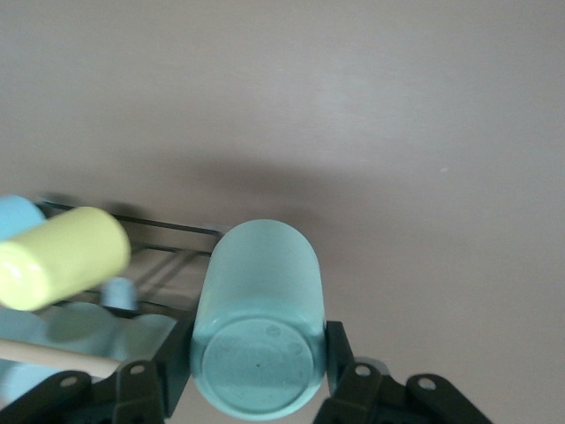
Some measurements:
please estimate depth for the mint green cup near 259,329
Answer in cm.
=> approx. 13.1 centimeters
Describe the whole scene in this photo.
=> A black gripper holds a pale teal cup in front of a plain greyish-beige surface. To the left, a black wire rack holds a yellow cup and several light blue items, and a pale rod-like object crosses the lower left corner.
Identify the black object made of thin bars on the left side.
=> It is a wire rack.
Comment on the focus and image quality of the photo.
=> The picture is rather soft and slightly grainy, with little fine detail.
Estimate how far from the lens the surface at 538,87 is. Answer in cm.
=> approx. 34.3 centimeters
